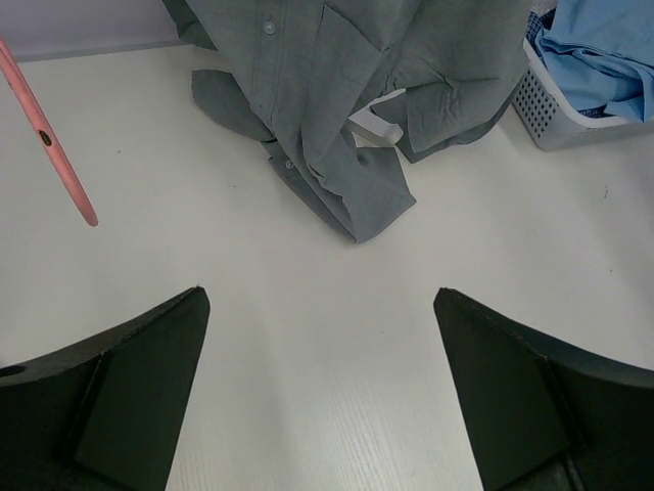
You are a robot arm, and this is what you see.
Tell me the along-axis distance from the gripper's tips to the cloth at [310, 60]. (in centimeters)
The along-axis distance from the fingertips to the cloth at [310, 60] works out to 30.9 centimeters.

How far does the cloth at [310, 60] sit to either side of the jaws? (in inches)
In the left-right direction, the cloth at [310, 60] is displaced from the claw by 0.7 inches to the left.

